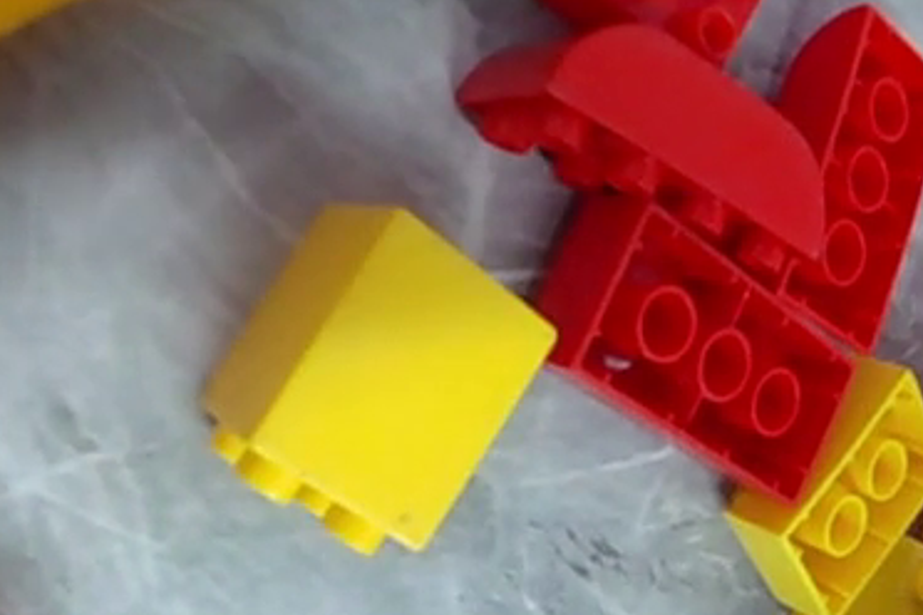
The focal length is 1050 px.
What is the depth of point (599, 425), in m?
0.196
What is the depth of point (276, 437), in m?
0.140
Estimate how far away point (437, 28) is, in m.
0.169
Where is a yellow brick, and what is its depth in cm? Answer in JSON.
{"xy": [380, 365], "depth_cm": 14.4}
